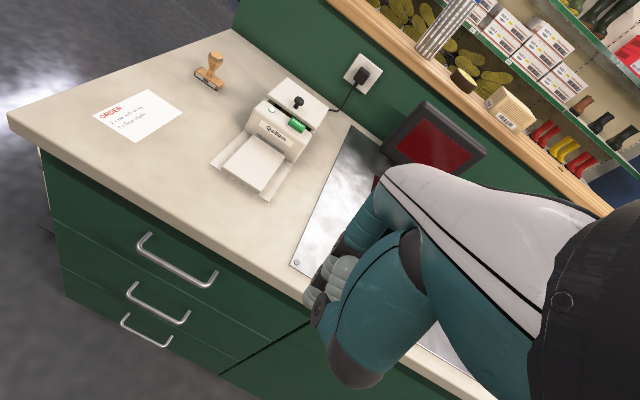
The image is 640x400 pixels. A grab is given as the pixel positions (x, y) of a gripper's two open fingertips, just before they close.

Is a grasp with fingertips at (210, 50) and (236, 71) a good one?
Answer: No

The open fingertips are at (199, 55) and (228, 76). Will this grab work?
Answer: Yes

